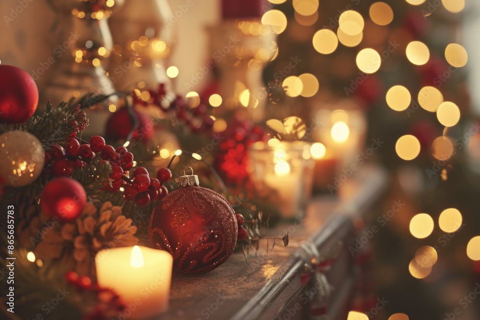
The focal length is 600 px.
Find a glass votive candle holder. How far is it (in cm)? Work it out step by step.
Position in the image: (282, 175)
Opposite edges: (270, 139), (298, 216)
Apparent span = sqrt((298 - 270)**2 + (216 - 139)**2) = 82 px
True span ~ 8.8 cm
Depth = focal length * true span / apparent span = 600 * 8.8 / 82 = 64.4 cm
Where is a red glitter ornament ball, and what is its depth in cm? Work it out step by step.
Position in the image: (194, 227)
Opposite edges: (175, 190), (215, 267)
Apparent span = sqrt((215 - 175)**2 + (267 - 190)**2) = 87 px
True span ~ 7.0 cm
Depth = focal length * true span / apparent span = 600 * 7.0 / 87 = 48.3 cm
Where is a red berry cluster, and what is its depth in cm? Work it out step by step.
Position in the image: (178, 109)
Opposite edges: (132, 92), (212, 125)
Apparent span = sqrt((212 - 132)**2 + (125 - 92)**2) = 87 px
True span ~ 9.5 cm
Depth = focal length * true span / apparent span = 600 * 9.5 / 87 = 65.5 cm
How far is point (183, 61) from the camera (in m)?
0.973
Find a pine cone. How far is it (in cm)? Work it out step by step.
Position in the image: (77, 235)
Opposite edges: (20, 240), (136, 231)
Apparent span = sqrt((136 - 20)**2 + (240 - 231)**2) = 116 px
True span ~ 9.0 cm
Depth = focal length * true span / apparent span = 600 * 9.0 / 116 = 46.6 cm
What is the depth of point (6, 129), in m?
0.456
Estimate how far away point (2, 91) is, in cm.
44.4
